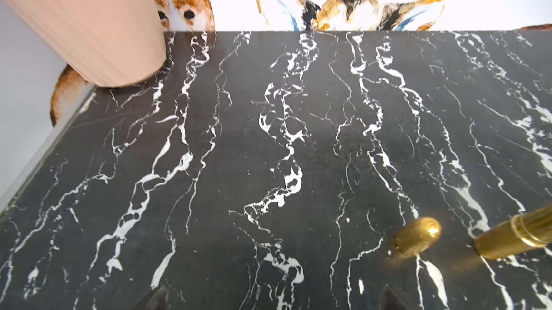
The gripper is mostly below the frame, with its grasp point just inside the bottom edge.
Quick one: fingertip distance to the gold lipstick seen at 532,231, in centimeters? 15.6 centimeters
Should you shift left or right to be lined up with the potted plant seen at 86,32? left
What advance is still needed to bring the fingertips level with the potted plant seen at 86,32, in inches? 7.2 inches
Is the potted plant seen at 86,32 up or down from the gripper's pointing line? up
